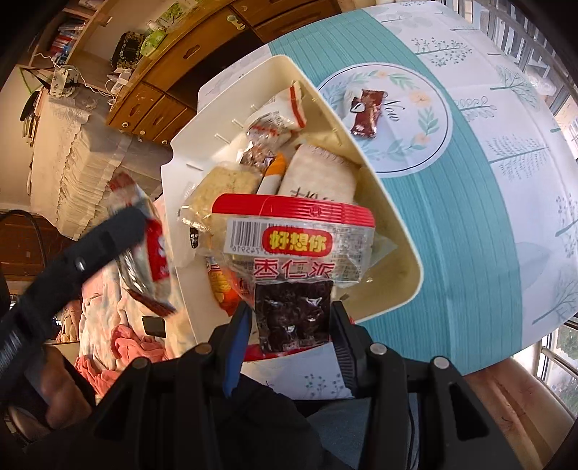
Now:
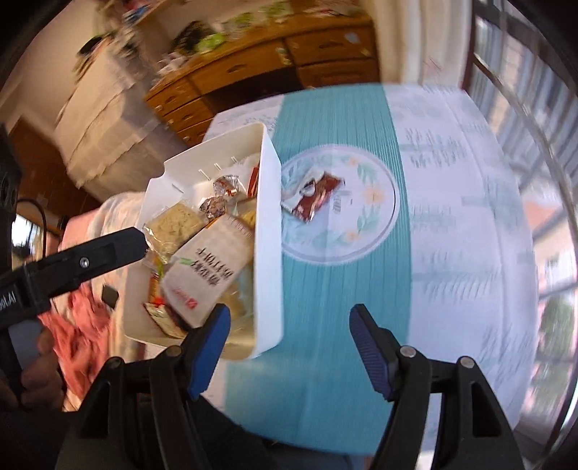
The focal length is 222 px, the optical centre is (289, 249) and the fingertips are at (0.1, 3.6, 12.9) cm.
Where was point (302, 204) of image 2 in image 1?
[360, 122]
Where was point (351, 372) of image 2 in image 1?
[479, 276]
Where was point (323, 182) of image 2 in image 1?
[366, 98]
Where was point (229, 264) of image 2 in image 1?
[338, 198]
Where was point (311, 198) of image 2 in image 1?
[364, 114]
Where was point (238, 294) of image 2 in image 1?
[363, 229]
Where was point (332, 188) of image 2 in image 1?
[380, 101]
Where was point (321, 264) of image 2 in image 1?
[408, 173]
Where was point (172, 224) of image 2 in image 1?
[219, 189]
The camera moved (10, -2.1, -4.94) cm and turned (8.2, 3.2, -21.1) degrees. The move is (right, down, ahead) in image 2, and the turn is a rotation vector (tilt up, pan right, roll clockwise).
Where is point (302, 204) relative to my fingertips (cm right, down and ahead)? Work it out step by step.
Same point in image 1: (360, 122)
Lens distortion: too large to triangulate
Depth ≈ 30.5 cm
Right of the camera = (x − centre x) × depth ÷ focal length = (302 − 289) × 30.5 ÷ 222 = 1.8 cm
Down from the camera = (y − centre y) × depth ÷ focal length = (204 − 249) × 30.5 ÷ 222 = -6.2 cm
Offset = (right, down, depth) − fingertips = (1.8, -6.2, 30.5) − (0.1, 3.6, 12.9) = (1.7, -9.8, 17.6) cm
If I closed now, would that point be between the fingertips? no
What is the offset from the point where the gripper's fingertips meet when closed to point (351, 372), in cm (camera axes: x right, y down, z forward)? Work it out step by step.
Same point in image 1: (479, 276)
Lens distortion: too large to triangulate
Depth ≈ 22.6 cm
Right of the camera ≈ 7.3 cm
Down from the camera ≈ 14.6 cm
Offset = (right, down, depth) − fingertips = (7.3, 14.6, 22.6) − (0.1, 3.6, 12.9) = (7.2, 11.0, 9.7) cm
If I closed now, would that point be between the fingertips? no
